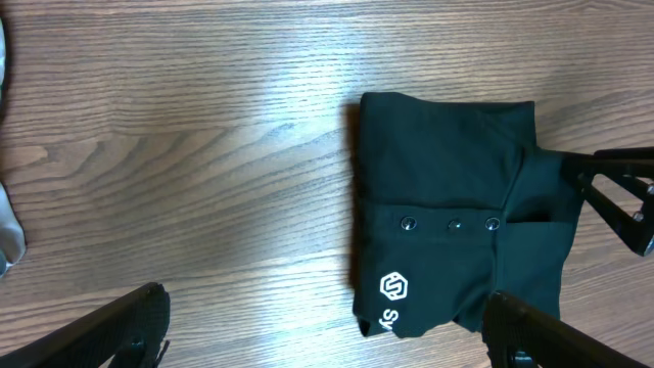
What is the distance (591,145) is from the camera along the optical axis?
0.349 metres

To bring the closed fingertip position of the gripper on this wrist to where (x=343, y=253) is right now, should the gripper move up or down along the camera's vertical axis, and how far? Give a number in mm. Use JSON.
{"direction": "down", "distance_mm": 30}

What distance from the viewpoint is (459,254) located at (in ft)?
0.904

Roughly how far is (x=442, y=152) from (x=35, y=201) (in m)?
0.316

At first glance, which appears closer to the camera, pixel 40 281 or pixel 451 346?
pixel 40 281

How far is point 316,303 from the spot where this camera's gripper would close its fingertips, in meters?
0.235

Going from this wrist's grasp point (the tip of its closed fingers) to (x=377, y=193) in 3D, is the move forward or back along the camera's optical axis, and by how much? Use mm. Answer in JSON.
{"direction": "forward", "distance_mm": 164}

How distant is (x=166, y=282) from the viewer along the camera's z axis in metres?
0.284

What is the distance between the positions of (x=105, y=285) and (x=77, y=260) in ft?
0.099

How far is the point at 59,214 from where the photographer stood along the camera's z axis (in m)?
0.257

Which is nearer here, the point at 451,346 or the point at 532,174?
the point at 532,174

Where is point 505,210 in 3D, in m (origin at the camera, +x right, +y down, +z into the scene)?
(0.147, 0.021, 0.273)

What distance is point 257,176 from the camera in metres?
0.283

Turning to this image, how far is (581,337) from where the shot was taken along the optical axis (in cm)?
6.5

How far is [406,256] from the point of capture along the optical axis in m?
0.266

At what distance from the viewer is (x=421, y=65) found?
0.295m

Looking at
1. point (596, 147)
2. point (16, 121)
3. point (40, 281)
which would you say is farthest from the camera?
point (596, 147)

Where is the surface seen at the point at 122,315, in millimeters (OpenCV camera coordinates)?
(-46, 29, 74)

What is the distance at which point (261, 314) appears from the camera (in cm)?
30.8

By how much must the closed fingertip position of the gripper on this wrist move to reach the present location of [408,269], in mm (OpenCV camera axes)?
(65, 34, 172)

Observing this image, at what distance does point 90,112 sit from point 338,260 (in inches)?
9.31

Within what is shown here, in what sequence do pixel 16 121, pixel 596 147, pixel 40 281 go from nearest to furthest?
pixel 16 121, pixel 40 281, pixel 596 147

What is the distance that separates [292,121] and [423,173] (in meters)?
0.115

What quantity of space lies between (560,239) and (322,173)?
218mm

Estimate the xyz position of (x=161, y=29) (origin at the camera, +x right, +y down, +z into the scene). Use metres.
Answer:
(-0.125, -0.117, 0.248)

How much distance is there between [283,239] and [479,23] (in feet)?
0.867

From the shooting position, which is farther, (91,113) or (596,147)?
(596,147)
